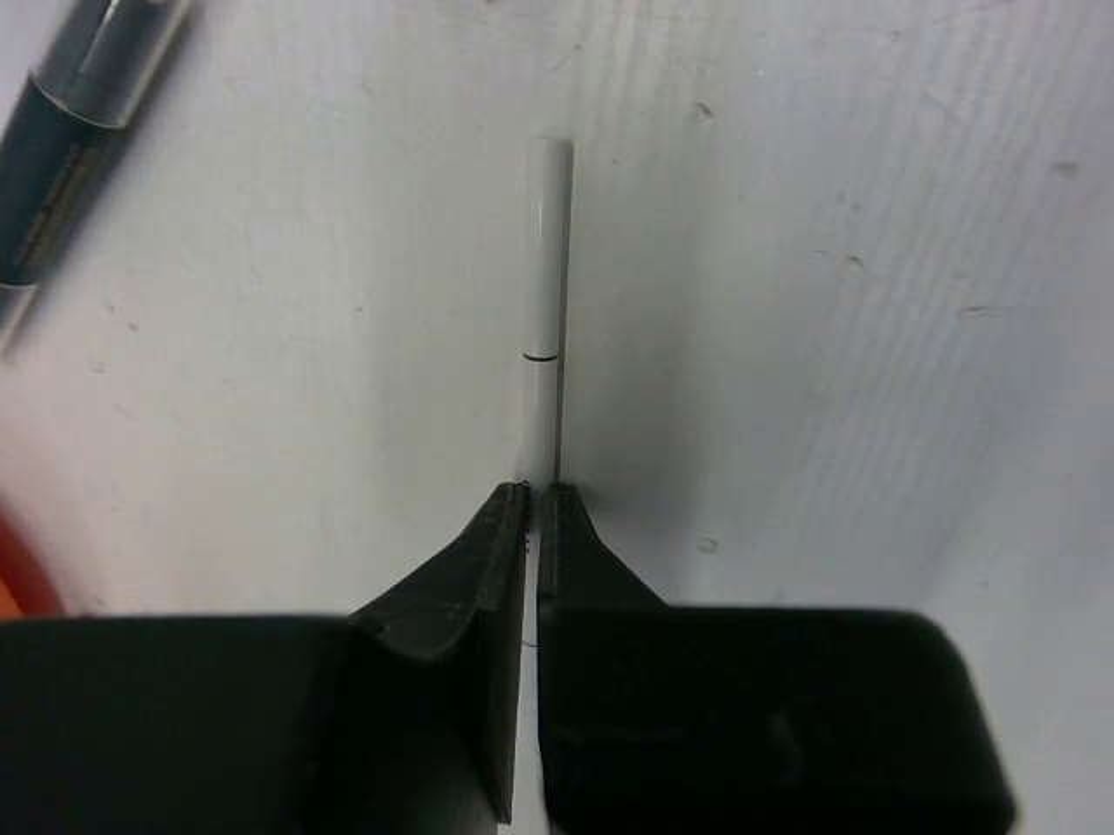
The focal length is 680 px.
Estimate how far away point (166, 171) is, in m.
0.144
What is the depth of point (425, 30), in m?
0.120
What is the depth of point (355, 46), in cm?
12.4
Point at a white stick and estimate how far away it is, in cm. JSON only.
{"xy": [550, 155], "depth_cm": 12.3}
